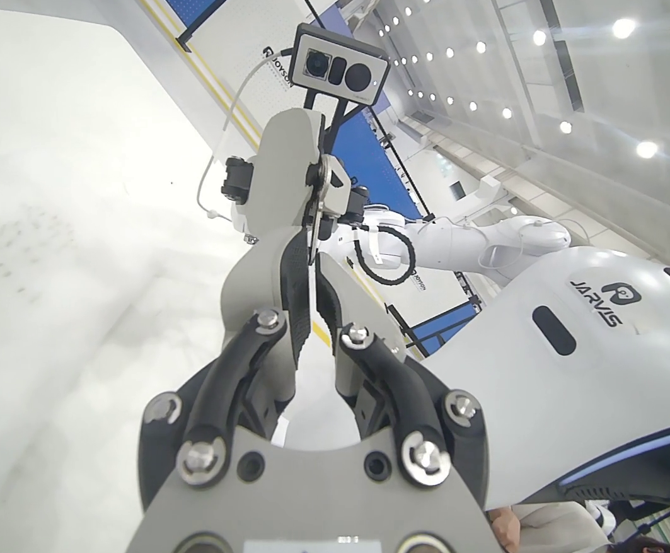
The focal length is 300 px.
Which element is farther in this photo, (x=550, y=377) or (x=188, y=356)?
(x=188, y=356)

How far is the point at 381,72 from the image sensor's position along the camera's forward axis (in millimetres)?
198

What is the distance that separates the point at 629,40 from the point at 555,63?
3.989ft

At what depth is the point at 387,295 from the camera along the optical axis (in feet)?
15.086

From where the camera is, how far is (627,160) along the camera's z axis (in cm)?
446.5

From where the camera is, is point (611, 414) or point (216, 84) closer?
point (611, 414)

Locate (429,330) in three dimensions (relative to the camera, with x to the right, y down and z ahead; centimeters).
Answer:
(145.1, 82.9, 473.7)

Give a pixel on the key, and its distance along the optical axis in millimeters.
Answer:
(324, 171), 116 millimeters

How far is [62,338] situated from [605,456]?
1.761 feet

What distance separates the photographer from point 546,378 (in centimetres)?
34.2

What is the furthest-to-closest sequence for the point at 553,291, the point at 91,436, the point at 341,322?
the point at 553,291 → the point at 91,436 → the point at 341,322

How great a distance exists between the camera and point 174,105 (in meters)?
0.635

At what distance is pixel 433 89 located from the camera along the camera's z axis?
22.791 ft

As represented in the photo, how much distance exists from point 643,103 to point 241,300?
19.613 feet

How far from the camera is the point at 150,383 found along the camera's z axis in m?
0.331

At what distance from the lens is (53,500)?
21.3 centimetres

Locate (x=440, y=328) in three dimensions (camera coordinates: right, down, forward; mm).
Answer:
(1606, 782, 4680)

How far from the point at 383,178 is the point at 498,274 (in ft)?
9.704
